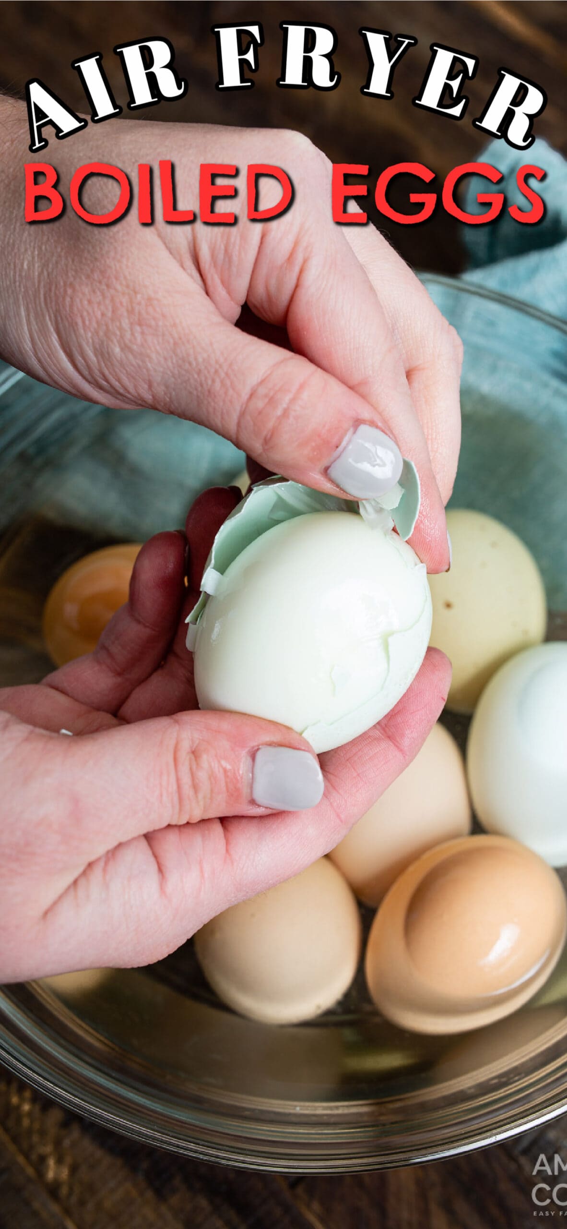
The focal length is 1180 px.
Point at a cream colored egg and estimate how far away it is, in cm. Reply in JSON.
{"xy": [484, 602], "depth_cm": 29.4}
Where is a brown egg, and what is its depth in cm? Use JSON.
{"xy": [407, 819], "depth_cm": 27.7}
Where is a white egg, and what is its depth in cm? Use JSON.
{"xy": [314, 628], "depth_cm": 21.3}
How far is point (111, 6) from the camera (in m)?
0.397
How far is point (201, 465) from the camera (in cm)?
33.7
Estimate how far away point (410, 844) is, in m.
0.278
